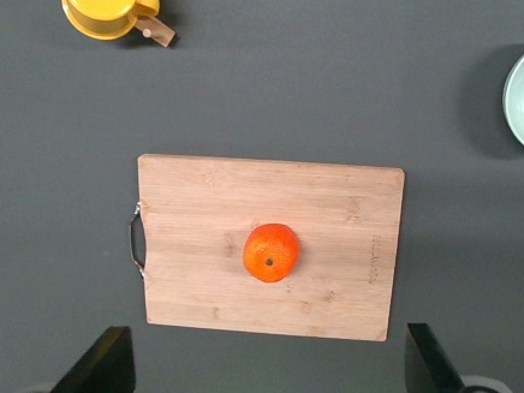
### What's nearer the fingertips, the orange at (271, 249) or the cutting board at (202, 204)?
the orange

